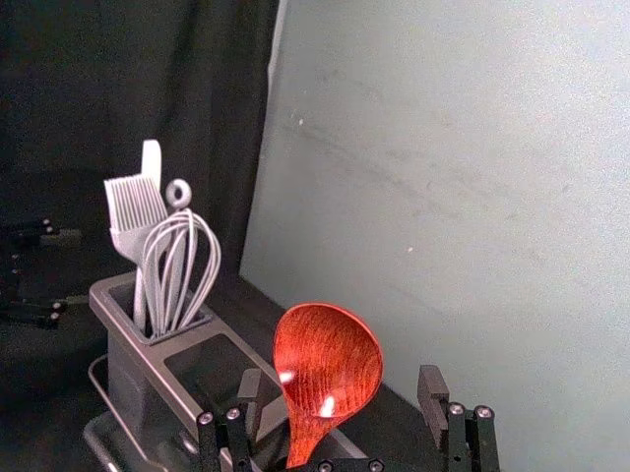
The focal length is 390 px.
Depth-wise, of point 550,298 and point 499,429, the nearer is point 550,298.
For point 326,112 versus point 538,391, closer to the camera is point 538,391.
In the real scene, point 538,391 and point 499,429 are separated by 4.8 inches, point to point.
Between point 406,76 and point 33,429, the lens is nearest to point 33,429.
Between point 326,112 and point 550,298, the distance is 20.6 inches.
From the lens, point 218,222 is about 37.2 inches away.
